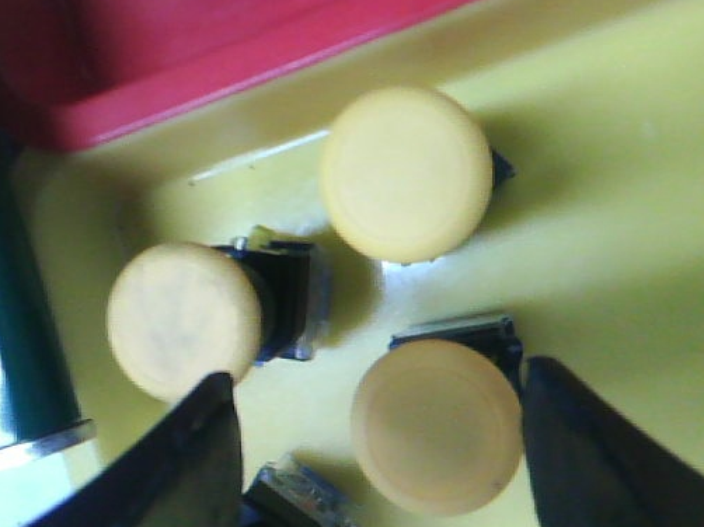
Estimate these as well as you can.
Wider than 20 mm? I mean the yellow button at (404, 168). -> yes
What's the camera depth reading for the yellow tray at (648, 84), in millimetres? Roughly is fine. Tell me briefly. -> 215 mm, roughly.
